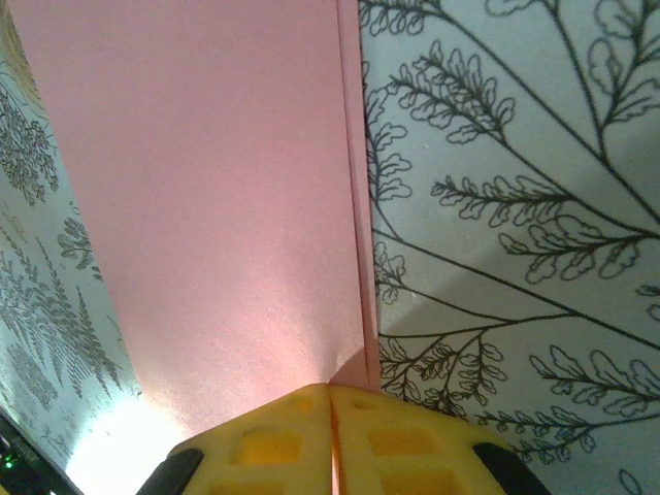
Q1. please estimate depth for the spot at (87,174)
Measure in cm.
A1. 11.5 cm.

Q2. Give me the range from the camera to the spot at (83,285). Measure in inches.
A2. 5.9 in.

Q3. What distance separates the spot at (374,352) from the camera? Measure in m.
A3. 0.079 m.

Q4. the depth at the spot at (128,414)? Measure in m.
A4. 0.178 m.

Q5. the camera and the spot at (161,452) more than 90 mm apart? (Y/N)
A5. Y.

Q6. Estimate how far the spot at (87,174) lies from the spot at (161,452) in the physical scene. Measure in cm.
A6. 12.3 cm.

